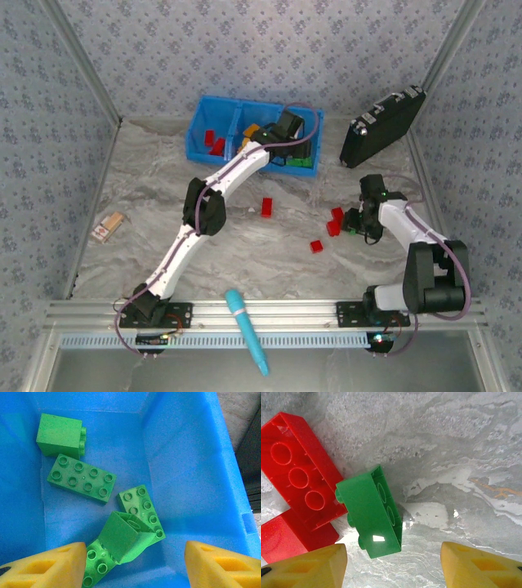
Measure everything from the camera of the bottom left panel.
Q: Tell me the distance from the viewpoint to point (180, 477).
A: Around 14.7 centimetres
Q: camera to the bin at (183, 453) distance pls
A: Around 14.1 centimetres
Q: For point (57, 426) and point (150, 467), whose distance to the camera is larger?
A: Point (150, 467)
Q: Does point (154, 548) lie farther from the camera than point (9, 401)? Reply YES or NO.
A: YES
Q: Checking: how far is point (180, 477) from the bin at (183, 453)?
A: Around 2.2 centimetres
